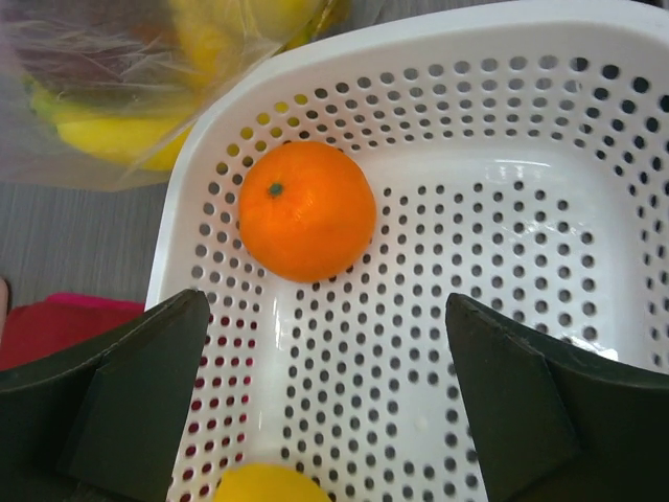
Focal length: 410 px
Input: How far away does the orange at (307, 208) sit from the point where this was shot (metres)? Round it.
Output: Somewhere near 0.19 metres.
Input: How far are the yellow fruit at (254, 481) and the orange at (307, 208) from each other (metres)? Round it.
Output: About 0.14 metres apart.
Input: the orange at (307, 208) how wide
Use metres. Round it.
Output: Maybe 0.07 metres.
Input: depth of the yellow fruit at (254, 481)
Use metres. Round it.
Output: Maybe 0.20 metres.
